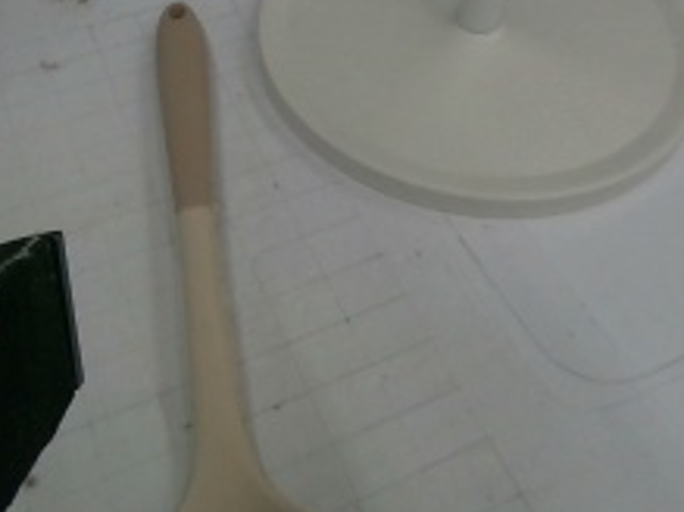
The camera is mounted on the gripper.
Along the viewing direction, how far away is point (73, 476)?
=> 214 millimetres from the camera.
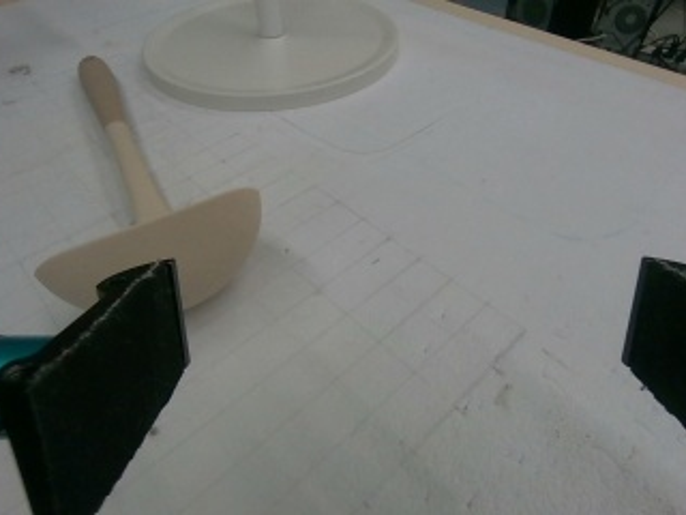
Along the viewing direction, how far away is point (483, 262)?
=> 214 millimetres from the camera.
